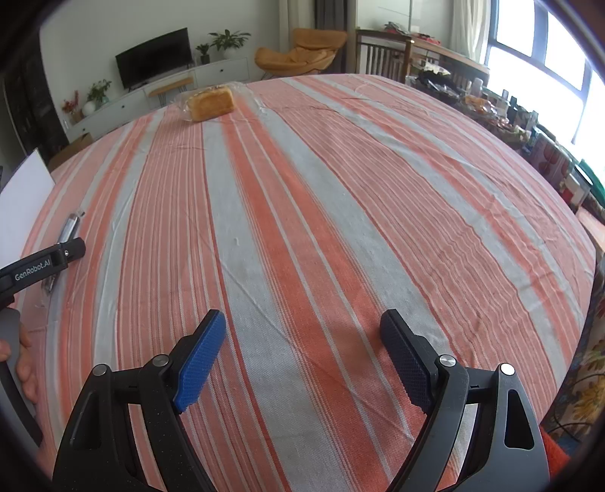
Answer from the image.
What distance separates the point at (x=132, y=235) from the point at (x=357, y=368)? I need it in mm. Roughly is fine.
194mm

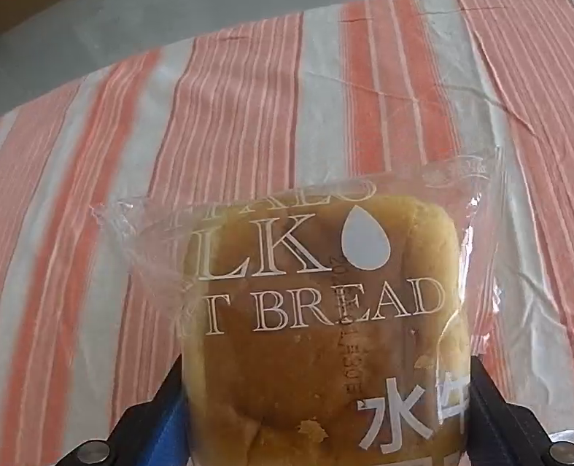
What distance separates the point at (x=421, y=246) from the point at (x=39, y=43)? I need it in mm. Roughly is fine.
2454mm

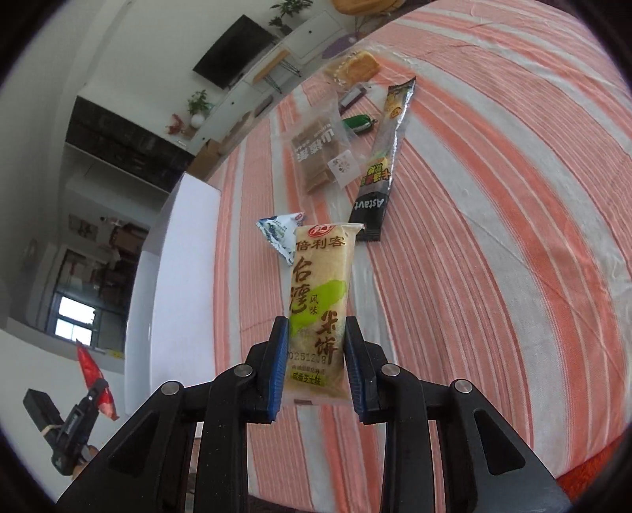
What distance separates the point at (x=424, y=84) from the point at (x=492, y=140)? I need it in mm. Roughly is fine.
133mm

